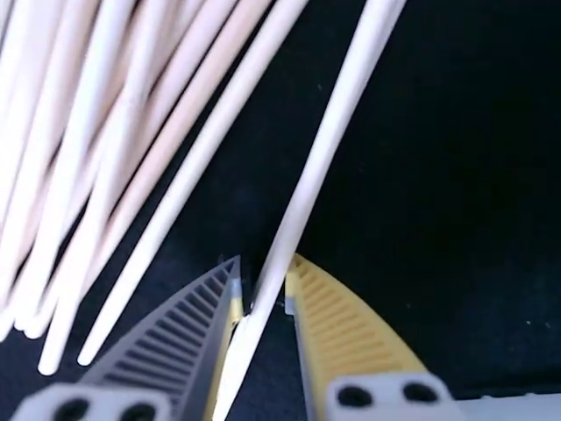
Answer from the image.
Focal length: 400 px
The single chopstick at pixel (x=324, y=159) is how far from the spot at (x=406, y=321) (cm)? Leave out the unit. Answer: 6.3
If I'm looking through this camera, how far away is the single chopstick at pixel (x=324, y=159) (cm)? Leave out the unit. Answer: 10.7
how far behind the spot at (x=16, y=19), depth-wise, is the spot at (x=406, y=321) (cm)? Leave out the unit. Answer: 3.8
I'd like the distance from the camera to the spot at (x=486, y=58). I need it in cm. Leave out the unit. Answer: 9.8
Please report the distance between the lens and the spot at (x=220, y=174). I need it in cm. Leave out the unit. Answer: 11.1
